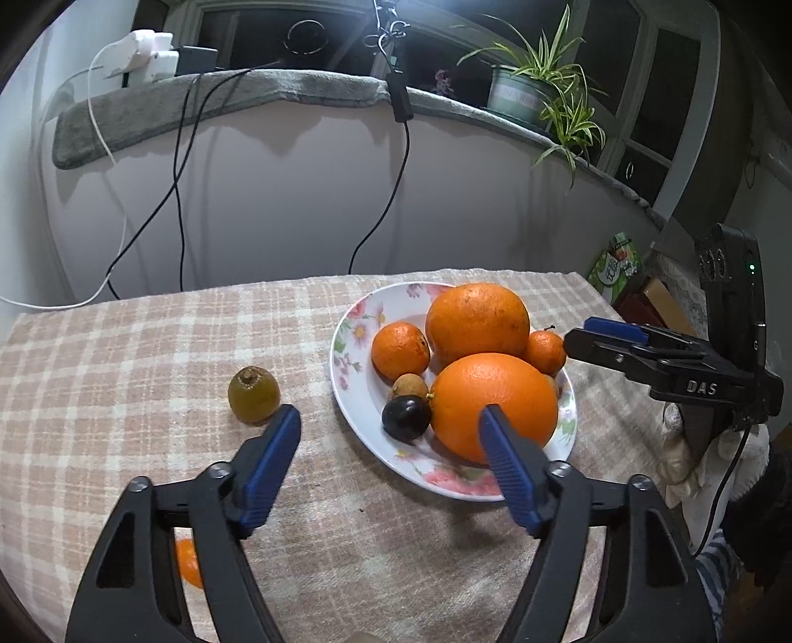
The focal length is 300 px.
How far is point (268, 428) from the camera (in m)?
0.095
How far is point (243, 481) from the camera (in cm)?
6.9
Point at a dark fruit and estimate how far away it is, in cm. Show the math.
Pixel: (408, 414)
Opposite edges: (382, 421), (430, 416)
Span in the image = √((430 − 382)² + (421 − 416)²) = 48 px
True span ≈ 2.6 cm
Distance = focal length × true span ÷ span in the image = 300 × 2.6 ÷ 48 = 16.2 cm
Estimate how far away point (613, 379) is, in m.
0.268
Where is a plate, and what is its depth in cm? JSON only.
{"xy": [424, 461], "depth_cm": 15.0}
